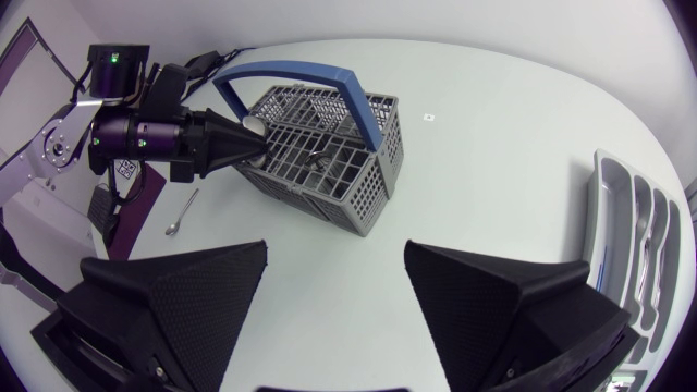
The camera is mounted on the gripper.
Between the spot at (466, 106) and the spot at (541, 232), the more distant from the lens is the spot at (466, 106).
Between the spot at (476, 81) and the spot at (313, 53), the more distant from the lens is the spot at (313, 53).
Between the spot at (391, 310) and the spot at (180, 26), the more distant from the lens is the spot at (180, 26).
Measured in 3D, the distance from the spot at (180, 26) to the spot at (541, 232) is 140 cm.
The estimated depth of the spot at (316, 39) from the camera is 68 cm.
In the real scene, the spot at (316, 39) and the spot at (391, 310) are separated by 74 cm, point to point.
